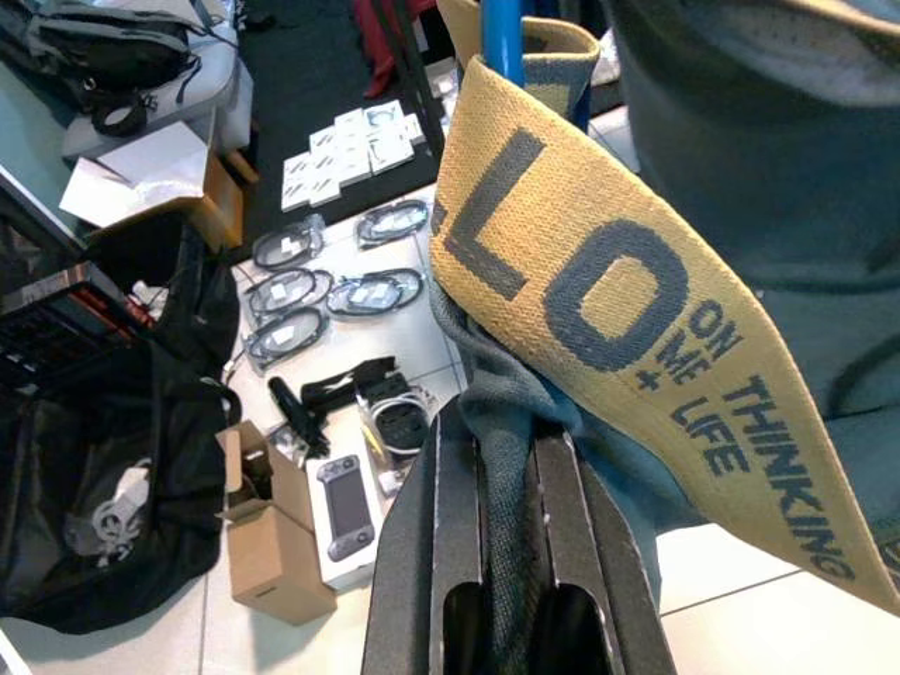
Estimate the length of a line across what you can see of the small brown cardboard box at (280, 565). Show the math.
Real span ≈ 13.6 cm
Edges: (232, 583), (315, 553)
Apparent span = √((315 − 232)² + (583 − 553)²) = 88 px
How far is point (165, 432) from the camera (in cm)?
100.2
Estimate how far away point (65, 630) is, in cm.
93.9
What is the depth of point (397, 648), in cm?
6.2
